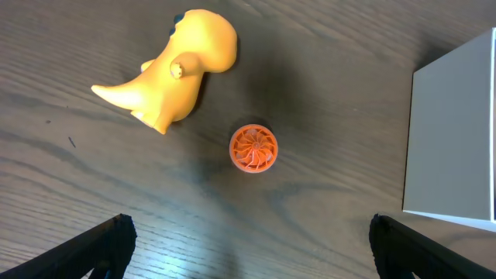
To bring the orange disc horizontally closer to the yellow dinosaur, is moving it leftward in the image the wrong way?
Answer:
No
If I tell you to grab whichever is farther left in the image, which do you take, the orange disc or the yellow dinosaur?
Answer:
The yellow dinosaur
